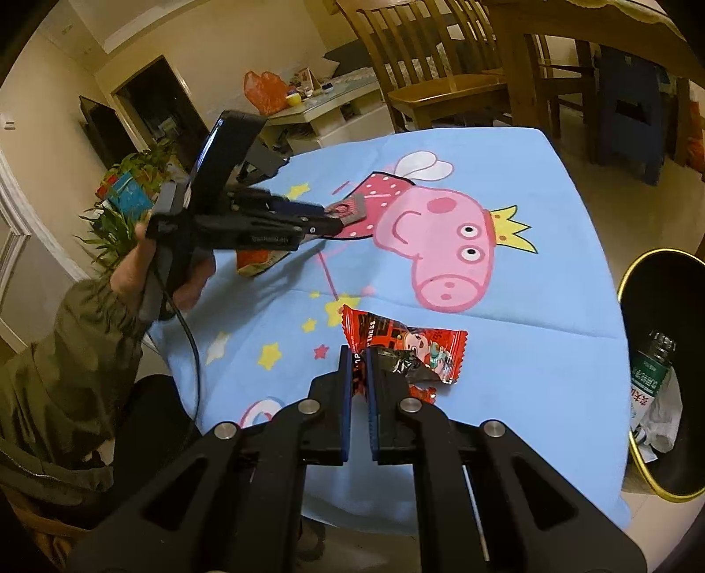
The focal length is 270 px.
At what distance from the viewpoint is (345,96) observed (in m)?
1.195

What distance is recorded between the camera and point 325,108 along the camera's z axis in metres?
1.176

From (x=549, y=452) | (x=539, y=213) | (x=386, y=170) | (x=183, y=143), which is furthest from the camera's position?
(x=183, y=143)

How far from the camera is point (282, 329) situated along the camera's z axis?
20.8 centimetres

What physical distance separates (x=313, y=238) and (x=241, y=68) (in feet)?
11.643

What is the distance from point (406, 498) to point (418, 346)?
0.268 ft

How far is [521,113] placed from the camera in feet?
1.875

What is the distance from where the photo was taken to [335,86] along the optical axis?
55.41 inches

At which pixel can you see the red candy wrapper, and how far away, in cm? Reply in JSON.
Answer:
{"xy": [409, 352], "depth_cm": 12.3}

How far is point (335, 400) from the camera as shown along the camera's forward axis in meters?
0.081

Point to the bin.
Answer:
(621, 286)

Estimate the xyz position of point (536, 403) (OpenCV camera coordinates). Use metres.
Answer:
(0.095, 0.064, 0.110)

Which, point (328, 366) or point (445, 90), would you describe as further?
point (445, 90)

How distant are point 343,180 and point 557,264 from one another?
284mm

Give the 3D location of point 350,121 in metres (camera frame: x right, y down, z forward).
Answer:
(-0.033, -0.885, 1.301)

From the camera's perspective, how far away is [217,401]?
18.3 centimetres

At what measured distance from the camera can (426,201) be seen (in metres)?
0.255

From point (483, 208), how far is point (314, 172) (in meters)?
0.293

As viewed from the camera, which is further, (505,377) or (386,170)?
(386,170)
